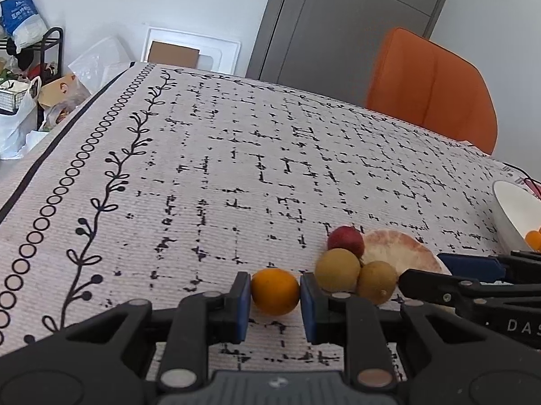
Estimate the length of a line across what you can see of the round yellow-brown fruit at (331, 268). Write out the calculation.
Real span ≈ 2.5 cm
Opposite edges: (315, 264), (357, 276)
Apparent span = √((357 - 315)² + (276 - 264)²) = 44 px
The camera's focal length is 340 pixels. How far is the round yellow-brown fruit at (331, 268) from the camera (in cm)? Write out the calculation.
Distance = focal length × real span / apparent span = 340 × 2.5 / 44 = 19.3 cm
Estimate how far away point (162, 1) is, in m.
1.315
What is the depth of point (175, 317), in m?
0.086
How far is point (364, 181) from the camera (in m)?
0.305
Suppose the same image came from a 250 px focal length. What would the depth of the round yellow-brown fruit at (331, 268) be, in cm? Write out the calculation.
Distance = focal length × real span / apparent span = 250 × 2.5 / 44 = 14.2 cm
